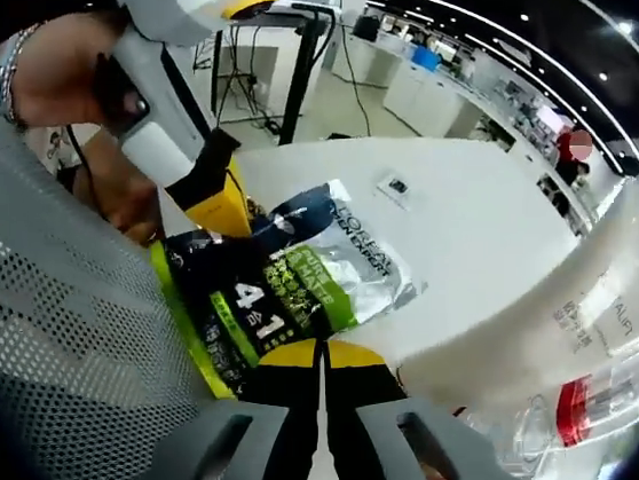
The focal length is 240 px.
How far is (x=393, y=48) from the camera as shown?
2.305 metres

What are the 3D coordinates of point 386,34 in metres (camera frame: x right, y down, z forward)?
(0.878, -2.712, 2.253)

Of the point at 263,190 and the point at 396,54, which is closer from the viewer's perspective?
the point at 263,190

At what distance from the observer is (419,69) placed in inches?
79.42

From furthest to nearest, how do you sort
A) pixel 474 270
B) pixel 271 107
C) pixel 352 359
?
pixel 271 107 → pixel 474 270 → pixel 352 359

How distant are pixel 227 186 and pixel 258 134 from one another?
1680 millimetres

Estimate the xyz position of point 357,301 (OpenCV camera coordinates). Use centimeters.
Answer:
(2.3, 3.8, 14.3)

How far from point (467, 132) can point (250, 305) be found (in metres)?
3.553

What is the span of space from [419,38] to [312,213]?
561.8 cm

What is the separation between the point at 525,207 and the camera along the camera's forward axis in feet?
1.485

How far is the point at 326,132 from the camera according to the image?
184.9 centimetres

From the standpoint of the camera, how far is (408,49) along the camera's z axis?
86.55 inches

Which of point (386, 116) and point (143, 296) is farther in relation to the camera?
point (386, 116)

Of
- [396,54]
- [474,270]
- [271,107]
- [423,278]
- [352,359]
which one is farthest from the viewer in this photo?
[396,54]

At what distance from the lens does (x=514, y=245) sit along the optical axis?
1.049ft

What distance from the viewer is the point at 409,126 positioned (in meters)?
2.476

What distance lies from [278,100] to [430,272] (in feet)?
6.240

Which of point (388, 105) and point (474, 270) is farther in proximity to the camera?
point (388, 105)

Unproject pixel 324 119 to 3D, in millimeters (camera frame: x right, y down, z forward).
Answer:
(44, -1076, 1980)

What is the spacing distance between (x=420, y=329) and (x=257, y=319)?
0.141 metres

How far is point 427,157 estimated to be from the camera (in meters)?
0.398

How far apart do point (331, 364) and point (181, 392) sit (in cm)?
10.6

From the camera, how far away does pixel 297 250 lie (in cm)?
15.2
